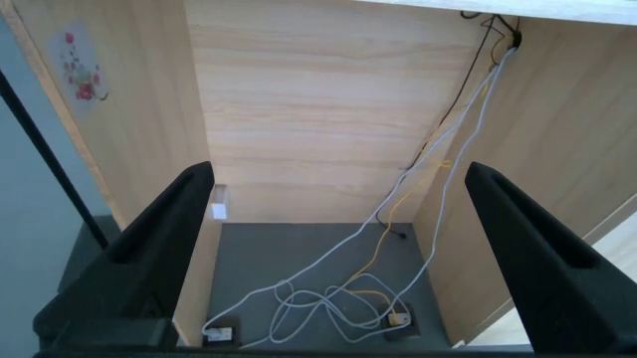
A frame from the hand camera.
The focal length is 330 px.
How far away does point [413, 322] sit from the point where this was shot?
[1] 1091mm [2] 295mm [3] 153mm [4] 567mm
1
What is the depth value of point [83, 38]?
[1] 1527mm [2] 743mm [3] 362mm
3
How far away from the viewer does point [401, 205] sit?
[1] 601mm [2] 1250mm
2
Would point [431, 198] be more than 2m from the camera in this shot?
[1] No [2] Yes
1
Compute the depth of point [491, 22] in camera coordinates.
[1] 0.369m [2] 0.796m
2
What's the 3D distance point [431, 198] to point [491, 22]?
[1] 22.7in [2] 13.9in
1
